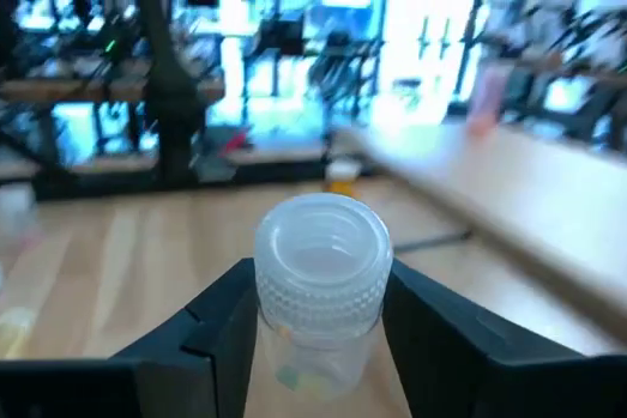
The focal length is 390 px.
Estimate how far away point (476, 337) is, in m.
0.06
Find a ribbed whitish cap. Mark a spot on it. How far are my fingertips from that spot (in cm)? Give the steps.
Where the fingertips would meet: pixel (328, 277), depth ~ 10.9 cm
Ribbed whitish cap: pixel (321, 246), depth ~ 8.8 cm
Ahead = object depth - fingertip depth = 8.8 - 10.9 = -2.1 cm
Right of the fingertips ~ -0.4 cm
Down from the fingertips ~ -1.1 cm
Total distance = sqrt(ahead**2 + right**2 + down**2) = sqrt((-2.1)**2 + (-0.4)**2 + (-1.1)**2) = 2.4 cm
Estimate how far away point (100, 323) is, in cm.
33.3
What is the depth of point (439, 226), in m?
0.52
